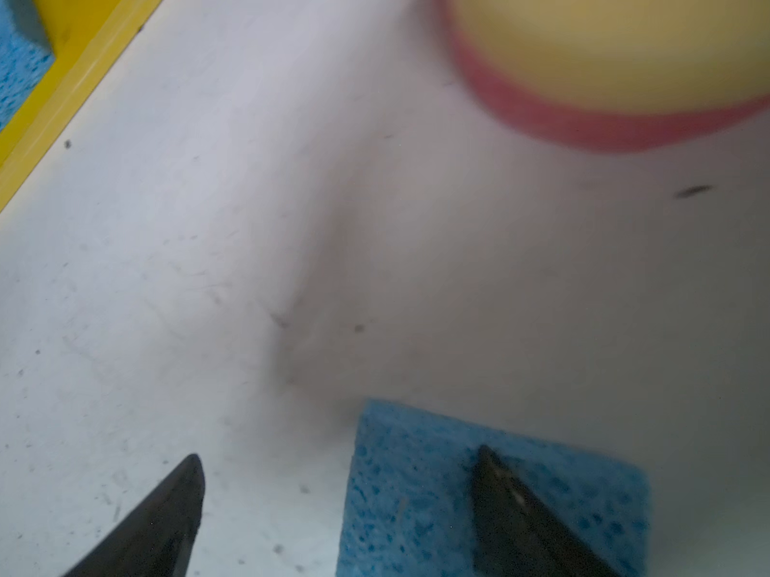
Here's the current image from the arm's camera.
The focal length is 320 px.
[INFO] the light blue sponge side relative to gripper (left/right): right
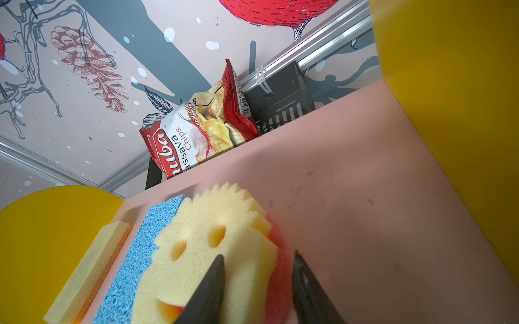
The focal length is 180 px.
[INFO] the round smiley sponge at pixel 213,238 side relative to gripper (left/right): left
